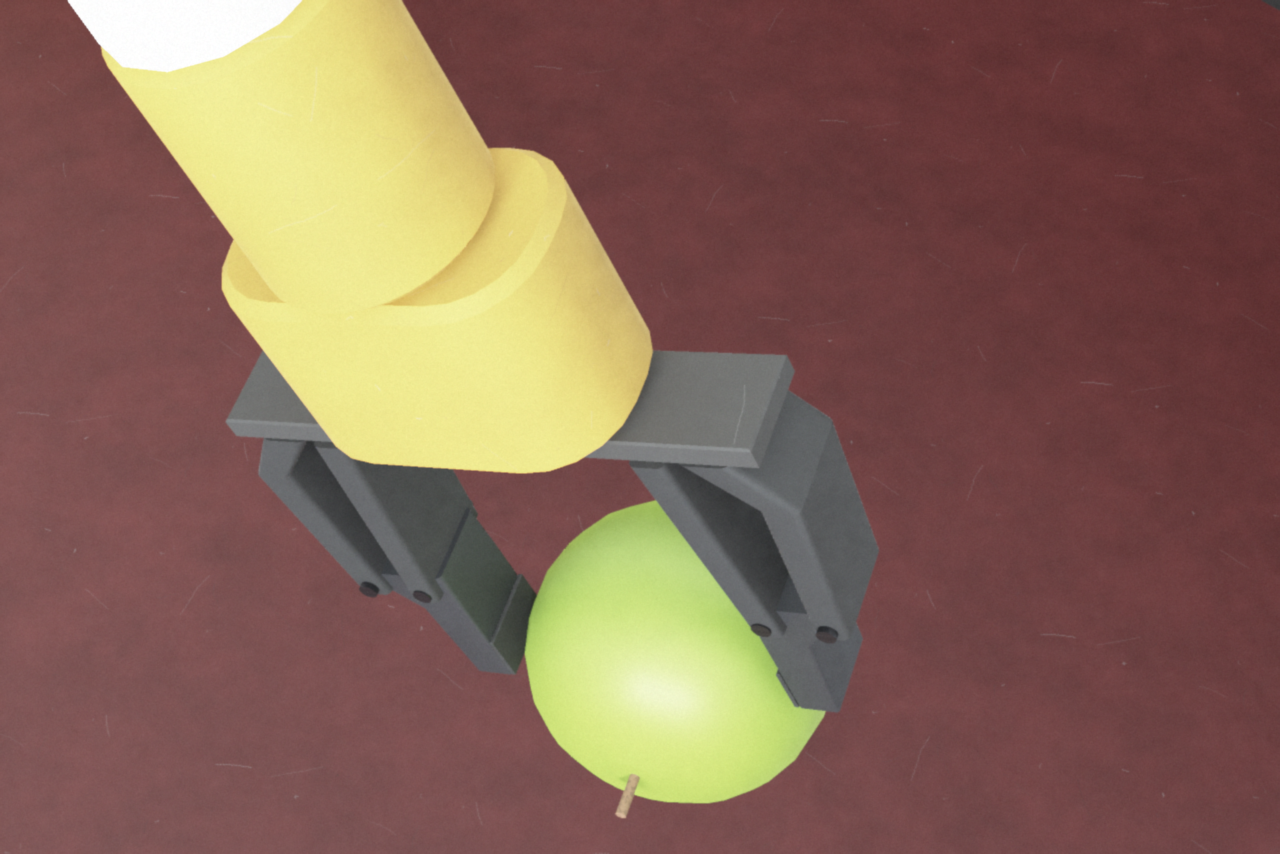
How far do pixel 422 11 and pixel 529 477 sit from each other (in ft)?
2.066

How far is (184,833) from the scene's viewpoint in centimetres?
159.0

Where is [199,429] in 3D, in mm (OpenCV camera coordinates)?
(-360, 2, 1853)

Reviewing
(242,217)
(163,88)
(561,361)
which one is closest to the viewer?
(163,88)

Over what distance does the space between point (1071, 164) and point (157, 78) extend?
1.834 meters

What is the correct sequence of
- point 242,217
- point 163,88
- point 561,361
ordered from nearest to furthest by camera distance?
point 163,88
point 242,217
point 561,361

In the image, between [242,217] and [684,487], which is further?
[684,487]

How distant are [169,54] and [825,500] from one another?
16.0cm

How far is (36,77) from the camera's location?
215.5 centimetres

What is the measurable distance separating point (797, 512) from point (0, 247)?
5.488 ft

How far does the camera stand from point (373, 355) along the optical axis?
1.381 ft

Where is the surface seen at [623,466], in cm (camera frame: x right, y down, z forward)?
(-1.3, 3.2, 184.4)

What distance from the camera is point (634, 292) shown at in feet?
6.513

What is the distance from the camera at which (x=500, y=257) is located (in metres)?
0.407

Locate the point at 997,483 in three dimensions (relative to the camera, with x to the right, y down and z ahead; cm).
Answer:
(29.2, 4.6, 184.8)

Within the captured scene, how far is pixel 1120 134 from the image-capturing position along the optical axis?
7.093 ft

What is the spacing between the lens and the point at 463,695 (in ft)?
5.515

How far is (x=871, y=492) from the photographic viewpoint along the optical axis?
1.836 metres

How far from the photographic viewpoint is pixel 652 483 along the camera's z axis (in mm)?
444

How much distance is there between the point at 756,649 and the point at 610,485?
1.323m

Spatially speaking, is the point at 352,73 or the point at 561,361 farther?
the point at 561,361

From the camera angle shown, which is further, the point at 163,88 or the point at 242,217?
the point at 242,217

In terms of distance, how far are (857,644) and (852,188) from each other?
161.0 centimetres
